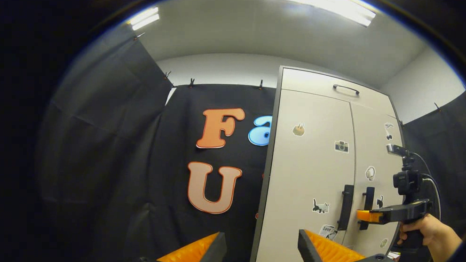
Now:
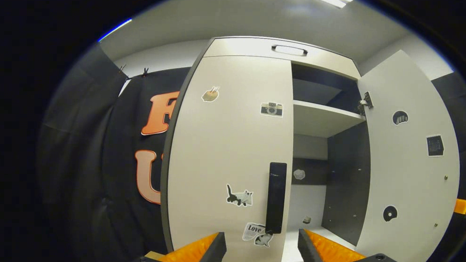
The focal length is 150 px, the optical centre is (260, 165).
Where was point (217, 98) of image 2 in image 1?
[304, 134]
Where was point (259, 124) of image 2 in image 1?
[334, 158]
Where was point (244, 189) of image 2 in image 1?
[324, 202]
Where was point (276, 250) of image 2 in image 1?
hidden
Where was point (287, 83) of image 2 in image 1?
[349, 124]
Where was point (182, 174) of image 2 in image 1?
[280, 192]
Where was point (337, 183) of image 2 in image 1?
hidden
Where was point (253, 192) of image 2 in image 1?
[329, 204]
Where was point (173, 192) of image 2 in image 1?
[271, 205]
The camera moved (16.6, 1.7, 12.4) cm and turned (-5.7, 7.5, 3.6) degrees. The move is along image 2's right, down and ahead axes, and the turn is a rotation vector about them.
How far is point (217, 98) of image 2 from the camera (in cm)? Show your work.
Same point in image 1: (304, 134)
Lens distortion: too large to triangulate
Estimated depth: about 30.2 cm
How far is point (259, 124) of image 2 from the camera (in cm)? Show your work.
Same point in image 1: (334, 158)
Lens distortion: too large to triangulate
Estimated depth: about 30.6 cm
